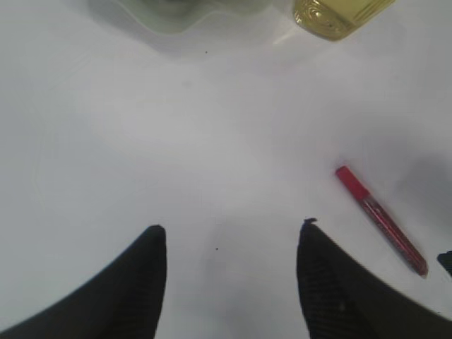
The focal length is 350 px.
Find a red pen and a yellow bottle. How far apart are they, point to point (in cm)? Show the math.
Red pen: at (368, 203), depth: about 32.1 cm
Yellow bottle: at (332, 19), depth: about 30.6 cm
Difference across the image: about 16.7 cm
Depth difference = 32.1 - 30.6 = 1.5 cm
Straight-line distance = sqrt(difference across the image^2 + depth difference^2) = sqrt(16.7^2 + 1.5^2) = 16.8 cm
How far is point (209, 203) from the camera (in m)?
0.31
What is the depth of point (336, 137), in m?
0.32
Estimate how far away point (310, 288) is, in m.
0.10
